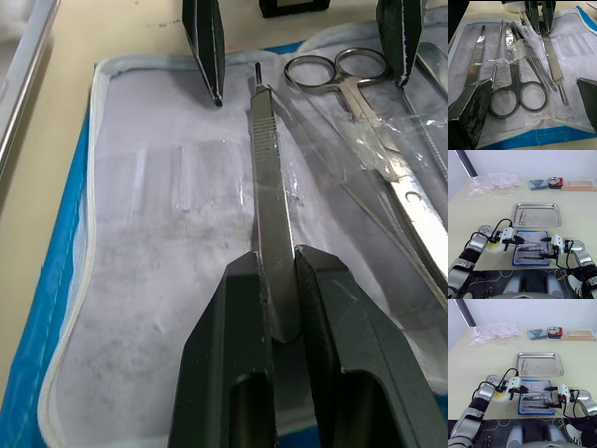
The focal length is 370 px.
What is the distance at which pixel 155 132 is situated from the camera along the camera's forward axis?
0.154 meters

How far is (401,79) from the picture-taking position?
143 mm

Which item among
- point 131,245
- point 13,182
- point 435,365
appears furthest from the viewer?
point 13,182

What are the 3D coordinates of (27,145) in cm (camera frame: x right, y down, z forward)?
(-9.1, -3.7, 17.5)

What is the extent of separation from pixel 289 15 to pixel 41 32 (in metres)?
0.137

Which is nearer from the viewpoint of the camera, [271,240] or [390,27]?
[271,240]

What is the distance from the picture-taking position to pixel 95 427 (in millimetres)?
92

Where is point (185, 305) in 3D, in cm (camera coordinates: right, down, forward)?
(-1.1, 2.4, 10.7)

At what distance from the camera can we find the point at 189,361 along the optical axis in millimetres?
62

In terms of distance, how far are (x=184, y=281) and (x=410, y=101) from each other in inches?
4.37

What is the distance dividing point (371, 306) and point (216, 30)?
12.7 cm

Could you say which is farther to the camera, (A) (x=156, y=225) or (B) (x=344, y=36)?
(B) (x=344, y=36)

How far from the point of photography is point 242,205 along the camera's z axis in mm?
125

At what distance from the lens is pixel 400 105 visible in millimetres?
139

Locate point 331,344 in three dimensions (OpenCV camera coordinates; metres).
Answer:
(0.018, 0.021, 0.062)

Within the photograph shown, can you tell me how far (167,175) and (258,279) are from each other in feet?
0.248

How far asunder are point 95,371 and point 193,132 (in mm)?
95

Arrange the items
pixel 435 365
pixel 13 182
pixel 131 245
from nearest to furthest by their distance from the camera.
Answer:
pixel 435 365, pixel 131 245, pixel 13 182

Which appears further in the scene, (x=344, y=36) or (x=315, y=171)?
(x=344, y=36)

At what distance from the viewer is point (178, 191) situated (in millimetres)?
134

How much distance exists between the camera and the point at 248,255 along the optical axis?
0.091 metres

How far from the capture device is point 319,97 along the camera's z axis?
0.150 metres

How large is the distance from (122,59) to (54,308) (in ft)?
0.398
